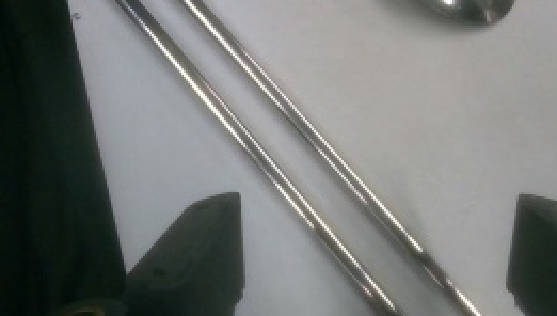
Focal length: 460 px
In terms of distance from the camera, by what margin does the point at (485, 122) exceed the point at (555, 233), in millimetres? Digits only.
70
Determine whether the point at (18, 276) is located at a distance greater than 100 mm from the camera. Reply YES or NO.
YES
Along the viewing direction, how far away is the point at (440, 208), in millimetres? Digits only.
142
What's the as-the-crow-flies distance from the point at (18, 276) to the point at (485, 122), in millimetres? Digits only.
201
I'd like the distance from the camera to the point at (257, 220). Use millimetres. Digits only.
148
